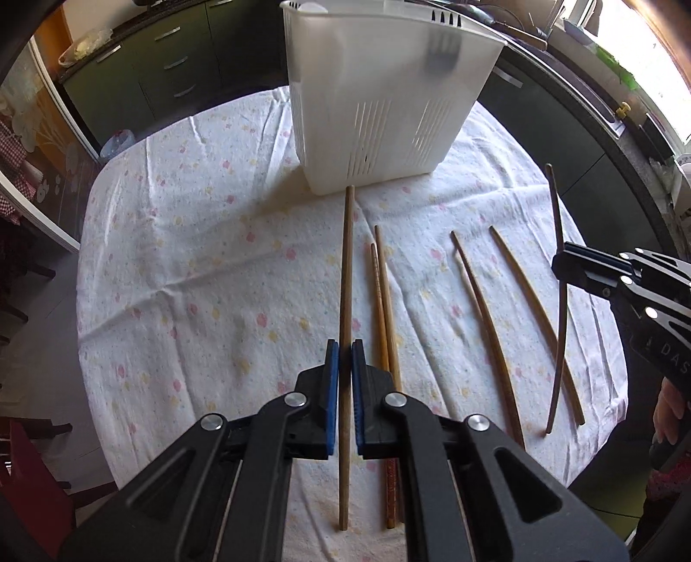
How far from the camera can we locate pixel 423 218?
0.224 metres

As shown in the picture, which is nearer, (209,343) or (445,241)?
(209,343)

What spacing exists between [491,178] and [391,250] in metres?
0.162

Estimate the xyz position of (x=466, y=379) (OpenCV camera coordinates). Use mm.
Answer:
(94, 73, 179)

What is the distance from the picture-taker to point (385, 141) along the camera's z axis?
17.7 cm

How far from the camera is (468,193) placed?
0.777ft

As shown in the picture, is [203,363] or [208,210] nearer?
[203,363]

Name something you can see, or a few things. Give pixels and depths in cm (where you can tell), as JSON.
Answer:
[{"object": "flower-print tablecloth", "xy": [194, 260], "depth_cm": 19.5}, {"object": "brown chopstick", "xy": [346, 268]}, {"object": "dark fork", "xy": [445, 54]}, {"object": "white utensil basket", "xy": [380, 95], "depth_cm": 13.3}]

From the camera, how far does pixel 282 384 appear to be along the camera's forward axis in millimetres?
171

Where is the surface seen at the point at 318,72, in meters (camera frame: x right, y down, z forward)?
(-0.013, -0.110, 0.107)

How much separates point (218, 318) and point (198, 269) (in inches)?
1.78

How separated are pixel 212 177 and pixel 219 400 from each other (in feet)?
0.659

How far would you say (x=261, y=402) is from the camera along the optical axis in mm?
164

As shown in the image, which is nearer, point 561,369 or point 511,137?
point 561,369

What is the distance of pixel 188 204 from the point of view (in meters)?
0.213

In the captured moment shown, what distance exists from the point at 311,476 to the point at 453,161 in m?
0.322

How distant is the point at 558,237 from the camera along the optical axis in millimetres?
123

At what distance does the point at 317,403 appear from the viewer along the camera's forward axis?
8.1 centimetres
